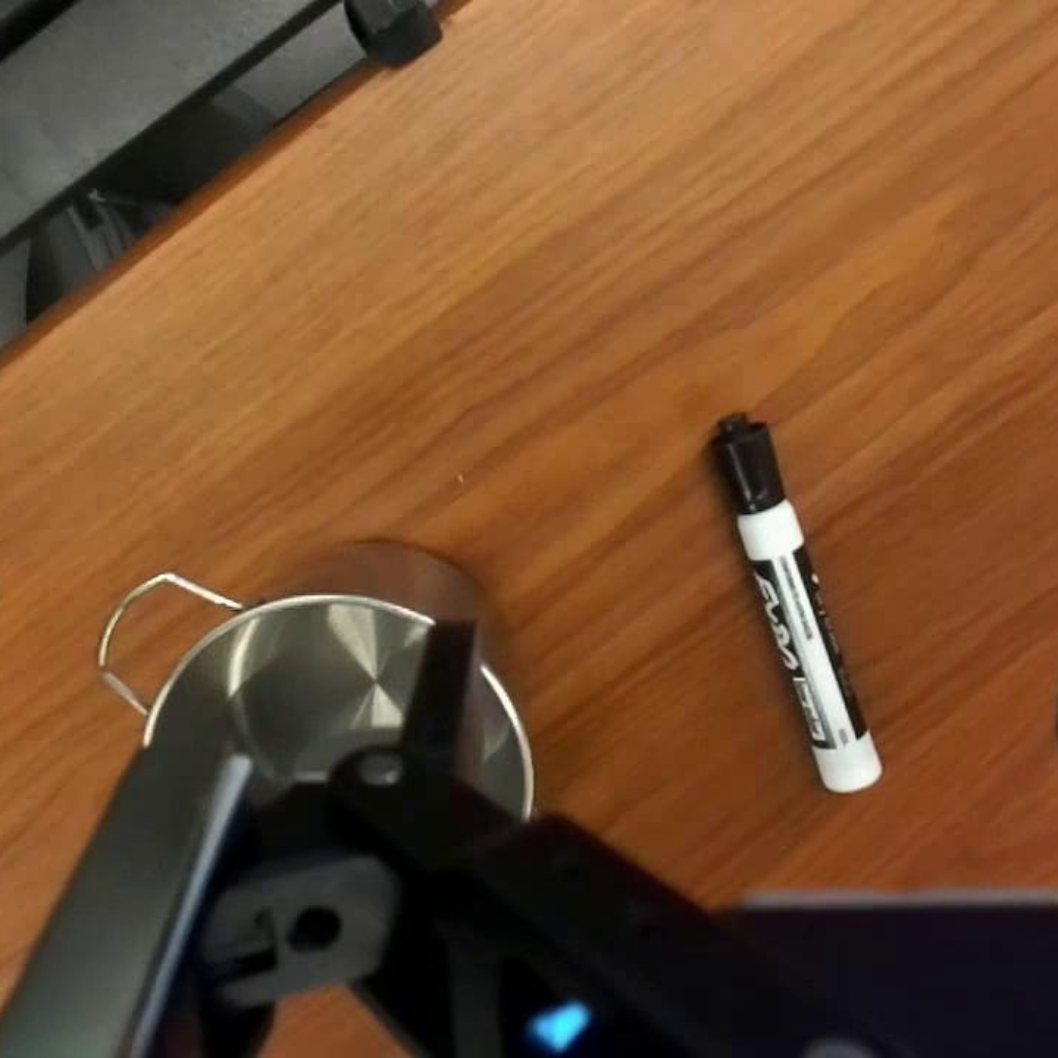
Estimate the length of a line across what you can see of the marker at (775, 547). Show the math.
Real size ≈ 12.5 cm
Endpoints: (731, 415), (856, 789)
Size in pixels = sqrt((856 - 731)^2 + (789 - 415)^2) = 394 px
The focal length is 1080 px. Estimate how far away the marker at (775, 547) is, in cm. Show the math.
Depth = focal length * real size / size in pixels = 1080 * 12.5 / 394 = 34.3 cm
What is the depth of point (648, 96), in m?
0.302
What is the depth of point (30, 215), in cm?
31.5
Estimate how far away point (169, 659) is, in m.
0.329
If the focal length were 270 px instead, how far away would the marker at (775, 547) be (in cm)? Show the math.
Depth = focal length * real size / size in pixels = 270 * 12.5 / 394 = 8.6 cm
